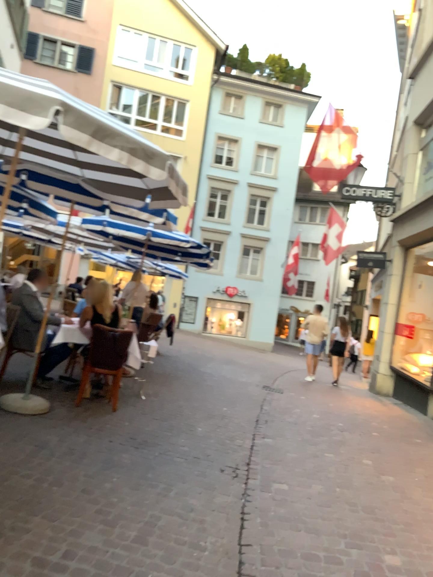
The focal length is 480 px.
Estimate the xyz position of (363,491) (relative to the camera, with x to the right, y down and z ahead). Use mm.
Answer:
(1166, 1655, 3820)

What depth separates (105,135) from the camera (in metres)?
2.11

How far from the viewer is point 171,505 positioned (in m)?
3.10

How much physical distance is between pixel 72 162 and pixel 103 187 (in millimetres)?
286

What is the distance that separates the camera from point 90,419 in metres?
4.55

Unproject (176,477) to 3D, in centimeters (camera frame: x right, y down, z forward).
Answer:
(-29, 144, 356)

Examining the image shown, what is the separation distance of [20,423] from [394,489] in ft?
10.4

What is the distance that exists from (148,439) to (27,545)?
1.96 meters

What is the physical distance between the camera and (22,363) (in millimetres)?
4668

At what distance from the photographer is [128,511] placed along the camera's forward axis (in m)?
2.90

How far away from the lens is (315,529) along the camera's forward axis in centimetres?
306

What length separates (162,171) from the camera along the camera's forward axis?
7.73 ft

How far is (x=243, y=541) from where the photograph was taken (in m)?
2.82

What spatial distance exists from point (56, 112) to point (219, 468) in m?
3.01

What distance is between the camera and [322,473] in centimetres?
412

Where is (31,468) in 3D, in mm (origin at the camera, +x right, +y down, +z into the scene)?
(-1238, 1256, 3248)
